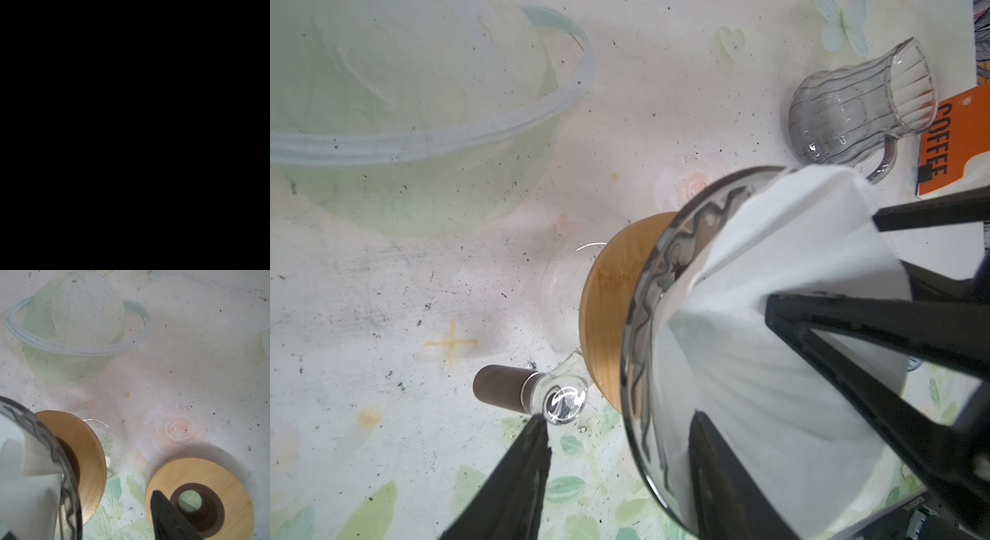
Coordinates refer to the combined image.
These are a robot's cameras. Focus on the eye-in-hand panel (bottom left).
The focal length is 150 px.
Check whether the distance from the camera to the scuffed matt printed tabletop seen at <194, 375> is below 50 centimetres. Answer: yes
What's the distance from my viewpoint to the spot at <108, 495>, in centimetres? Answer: 23.0 centimetres
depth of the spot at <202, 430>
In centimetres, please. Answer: 23.6 centimetres
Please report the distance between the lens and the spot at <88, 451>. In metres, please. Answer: 0.118 metres
